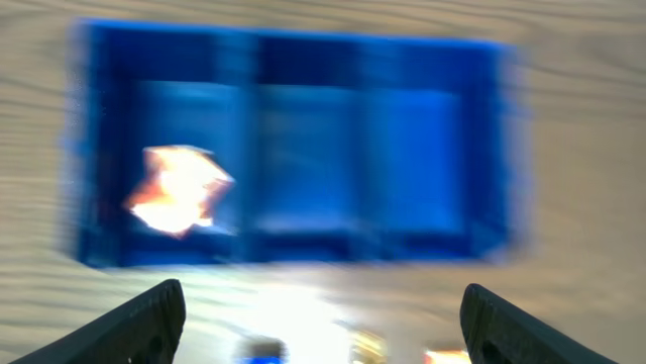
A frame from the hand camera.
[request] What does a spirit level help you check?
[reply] It helps you check whether a surface is perfectly horizontal or vertical.
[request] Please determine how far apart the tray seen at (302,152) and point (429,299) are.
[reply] Approximately 17.6 centimetres
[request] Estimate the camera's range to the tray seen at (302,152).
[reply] Approximately 29.4 centimetres
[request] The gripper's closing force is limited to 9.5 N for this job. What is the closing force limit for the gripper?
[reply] 9.5 N
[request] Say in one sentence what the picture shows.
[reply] A blurry view from a gripper shows a blue three-section tray on a wood-grain surface, with one bright orange-and-white item inside it.
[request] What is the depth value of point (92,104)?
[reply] Approximately 21.0 centimetres
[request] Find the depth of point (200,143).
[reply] Approximately 28.5 centimetres
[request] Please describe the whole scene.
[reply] A blue tray divided into three compartments sits on a wooden surface, with a shiny, orange-and-white item in the left compartment and nothing in the other two. Two dark gripper fingers reach in from the bottom corners, and a few small blurry objects lie between them. The picture is out of focus and has a bright glare near the bottom.
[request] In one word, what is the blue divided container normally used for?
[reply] Sorting
